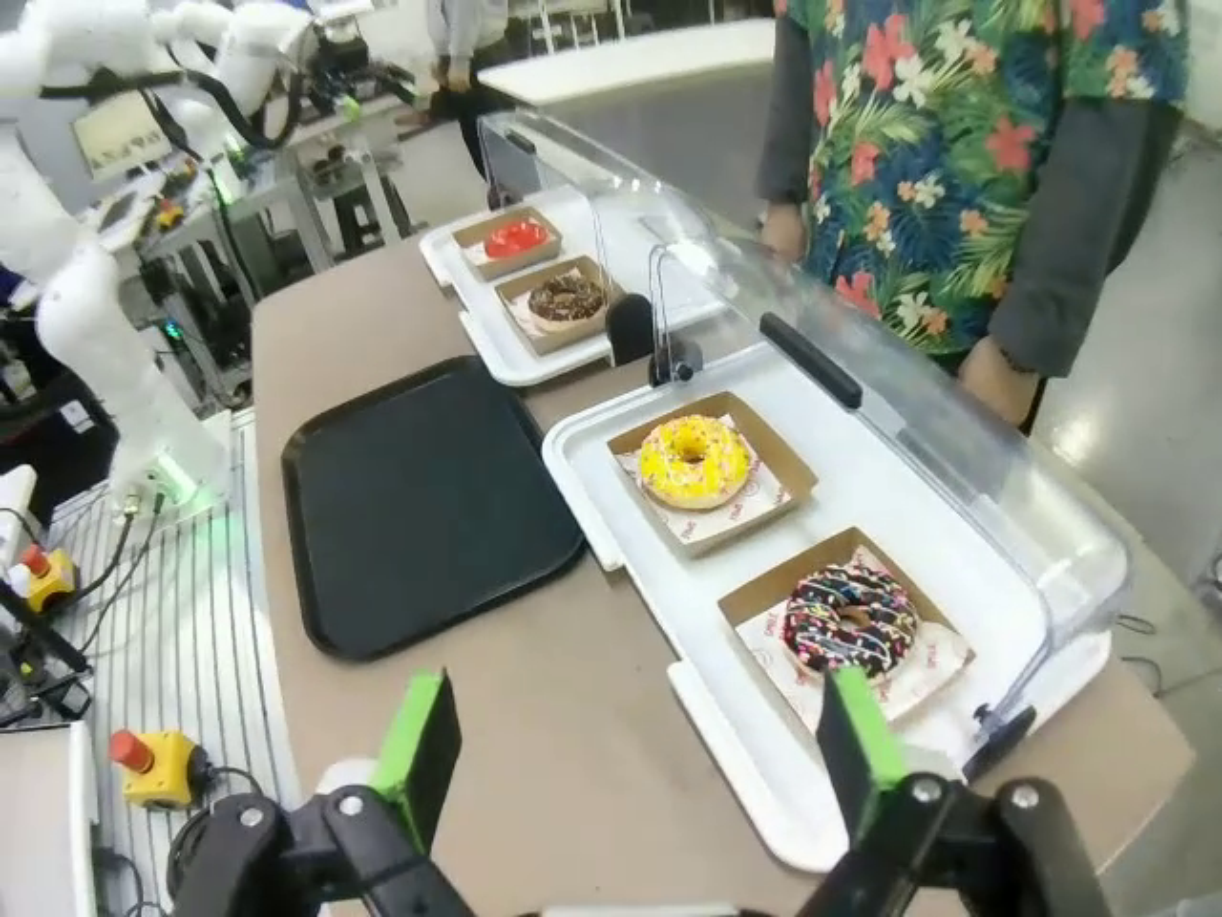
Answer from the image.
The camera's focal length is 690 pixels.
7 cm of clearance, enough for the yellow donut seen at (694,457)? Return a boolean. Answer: False
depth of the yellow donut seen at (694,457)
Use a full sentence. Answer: The range from the camera to the yellow donut seen at (694,457) is 58.9 cm.
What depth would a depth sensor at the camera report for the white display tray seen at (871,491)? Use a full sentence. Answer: The white display tray seen at (871,491) sits 55.9 cm from the camera.
